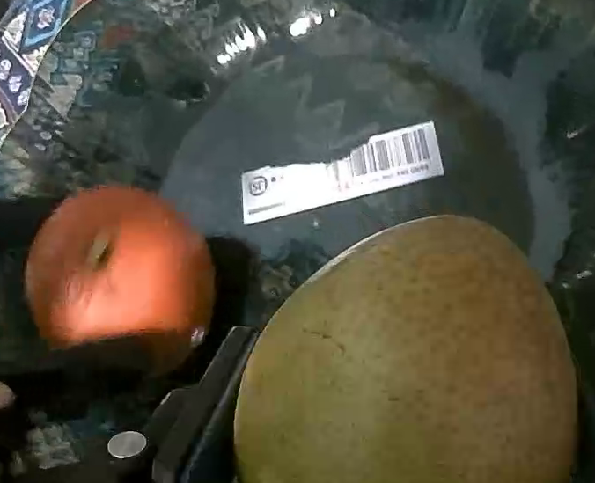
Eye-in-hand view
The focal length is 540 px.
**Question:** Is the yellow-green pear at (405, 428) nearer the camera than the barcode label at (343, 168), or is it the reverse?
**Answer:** The yellow-green pear.

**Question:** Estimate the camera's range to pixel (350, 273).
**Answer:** About 9.0 cm.

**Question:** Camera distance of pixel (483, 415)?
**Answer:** About 6.8 cm.

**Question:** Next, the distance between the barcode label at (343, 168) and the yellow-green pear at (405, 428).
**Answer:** About 12.6 cm.

